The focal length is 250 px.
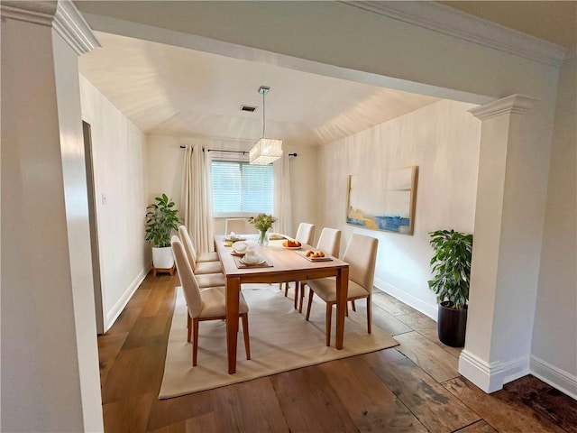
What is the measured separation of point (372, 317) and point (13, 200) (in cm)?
294

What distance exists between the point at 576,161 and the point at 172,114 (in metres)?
4.29

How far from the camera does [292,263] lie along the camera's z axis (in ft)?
7.14

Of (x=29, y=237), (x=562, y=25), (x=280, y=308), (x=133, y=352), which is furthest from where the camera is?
(x=280, y=308)

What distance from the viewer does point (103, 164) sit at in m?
2.56

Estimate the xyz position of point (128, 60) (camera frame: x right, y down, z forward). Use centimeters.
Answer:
(-137, -133, 215)

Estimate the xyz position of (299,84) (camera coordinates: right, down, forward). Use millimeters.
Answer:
(127, -1485, 2824)

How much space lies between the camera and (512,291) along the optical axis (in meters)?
1.78

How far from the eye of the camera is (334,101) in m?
3.30

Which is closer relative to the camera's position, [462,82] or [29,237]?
[29,237]

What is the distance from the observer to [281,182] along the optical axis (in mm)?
4961

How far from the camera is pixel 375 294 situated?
3.45 m

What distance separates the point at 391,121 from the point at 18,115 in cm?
350

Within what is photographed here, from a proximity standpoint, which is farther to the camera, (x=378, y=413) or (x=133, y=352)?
(x=133, y=352)

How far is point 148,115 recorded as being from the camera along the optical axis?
3520mm

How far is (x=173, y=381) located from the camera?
5.80 feet

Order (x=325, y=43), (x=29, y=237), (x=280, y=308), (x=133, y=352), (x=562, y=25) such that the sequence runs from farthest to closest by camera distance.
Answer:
(x=280, y=308)
(x=133, y=352)
(x=562, y=25)
(x=325, y=43)
(x=29, y=237)

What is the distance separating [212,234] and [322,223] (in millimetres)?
2166

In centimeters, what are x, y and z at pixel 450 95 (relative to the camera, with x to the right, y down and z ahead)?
(100, -75, 155)

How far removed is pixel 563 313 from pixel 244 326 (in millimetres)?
2261

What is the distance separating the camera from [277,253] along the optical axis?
2.61m

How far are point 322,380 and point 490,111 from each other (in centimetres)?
219

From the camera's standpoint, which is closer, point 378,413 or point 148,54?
point 378,413
